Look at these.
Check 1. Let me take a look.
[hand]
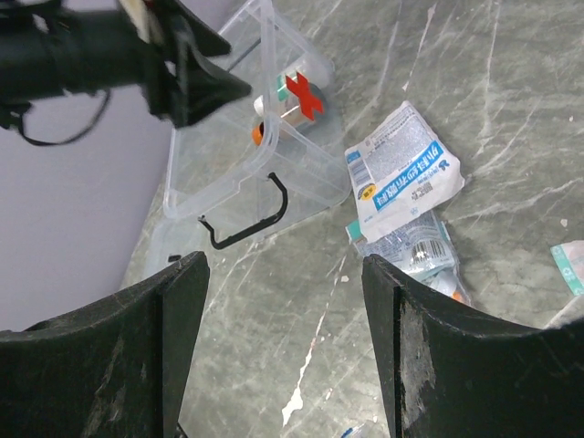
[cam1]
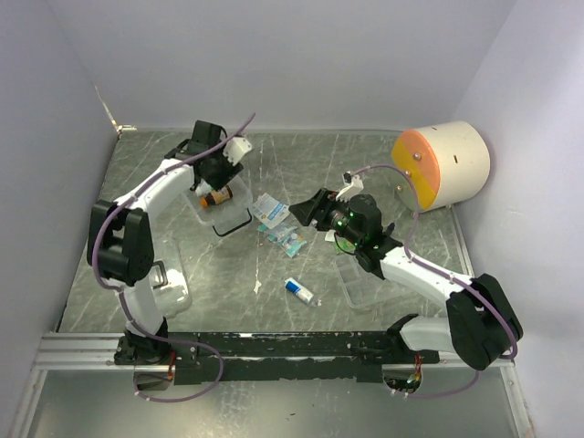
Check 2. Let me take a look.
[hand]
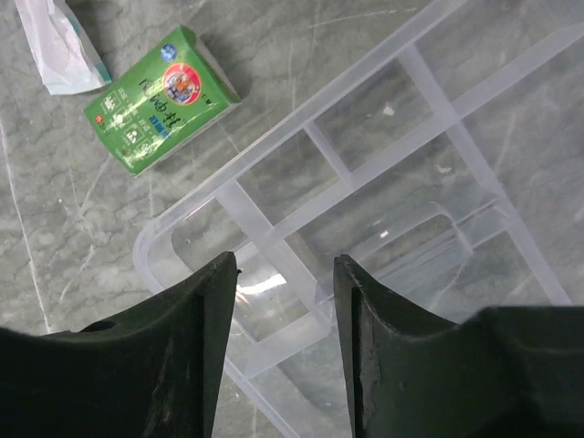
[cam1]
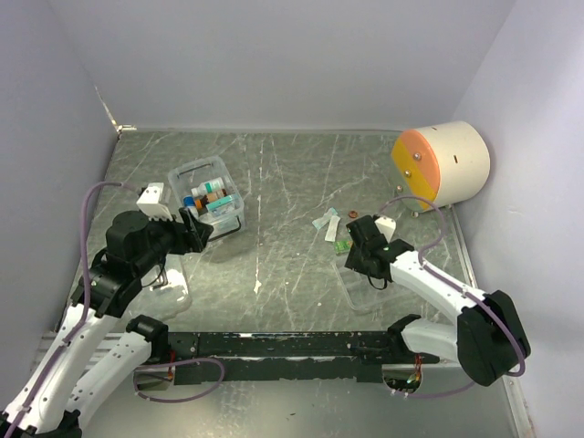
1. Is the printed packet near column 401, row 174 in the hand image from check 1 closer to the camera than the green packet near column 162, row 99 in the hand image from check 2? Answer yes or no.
No
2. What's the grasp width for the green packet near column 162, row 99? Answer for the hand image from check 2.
3.4 centimeters
